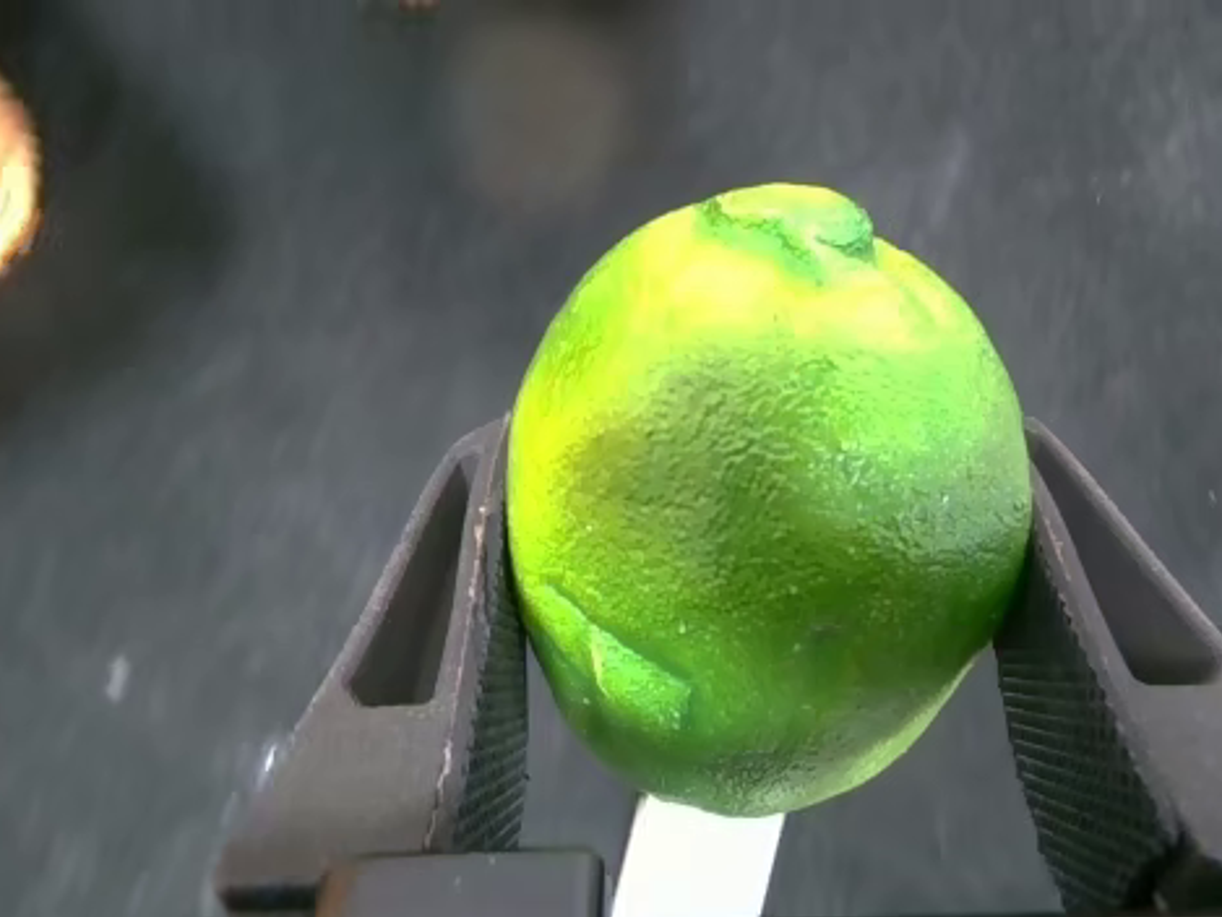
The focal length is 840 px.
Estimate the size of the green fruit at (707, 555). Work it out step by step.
True size ≈ 6.0 cm
Edge pixels: (565, 718), (945, 285)
Apparent size = √((945 - 565)² + (718 - 285)²) = 576 px
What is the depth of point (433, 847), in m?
0.06
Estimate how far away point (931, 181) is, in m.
0.24
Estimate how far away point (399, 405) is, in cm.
19.1
